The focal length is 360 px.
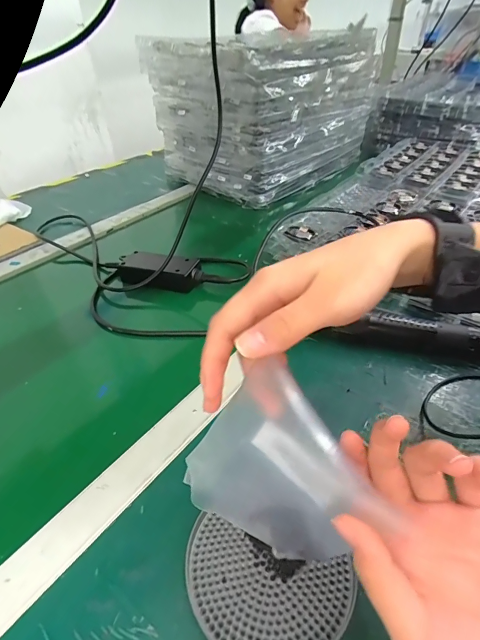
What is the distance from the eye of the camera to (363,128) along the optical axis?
93.1cm

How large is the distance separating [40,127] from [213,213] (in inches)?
38.60

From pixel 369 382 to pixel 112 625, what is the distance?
30.0 centimetres

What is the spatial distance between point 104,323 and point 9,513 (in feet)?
1.679

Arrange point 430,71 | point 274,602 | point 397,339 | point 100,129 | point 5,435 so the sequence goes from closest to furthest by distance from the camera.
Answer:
point 274,602 < point 397,339 < point 5,435 < point 100,129 < point 430,71

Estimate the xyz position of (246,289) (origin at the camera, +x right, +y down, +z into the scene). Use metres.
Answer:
(0.004, -0.017, 0.208)

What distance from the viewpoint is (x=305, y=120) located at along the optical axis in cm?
73.3

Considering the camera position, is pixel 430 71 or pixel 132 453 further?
pixel 430 71

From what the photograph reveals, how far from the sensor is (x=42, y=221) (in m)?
0.747

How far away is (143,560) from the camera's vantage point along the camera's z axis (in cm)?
26.6

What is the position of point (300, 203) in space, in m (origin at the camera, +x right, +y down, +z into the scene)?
(0.138, -0.266, 0.835)

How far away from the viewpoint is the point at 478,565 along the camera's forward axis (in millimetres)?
179

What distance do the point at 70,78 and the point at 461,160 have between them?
1.369 m

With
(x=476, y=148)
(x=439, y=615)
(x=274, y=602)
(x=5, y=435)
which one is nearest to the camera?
(x=439, y=615)

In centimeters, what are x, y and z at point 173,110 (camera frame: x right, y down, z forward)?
(-13.9, -43.5, 75.9)

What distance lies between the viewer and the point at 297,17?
4.391 feet

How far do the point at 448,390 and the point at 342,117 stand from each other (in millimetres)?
690

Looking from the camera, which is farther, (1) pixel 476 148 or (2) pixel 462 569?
(1) pixel 476 148

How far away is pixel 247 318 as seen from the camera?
210 millimetres

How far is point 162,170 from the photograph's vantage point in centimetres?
93.1

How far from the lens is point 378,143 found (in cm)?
101.7

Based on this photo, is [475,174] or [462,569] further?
[475,174]

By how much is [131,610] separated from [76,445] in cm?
62.6
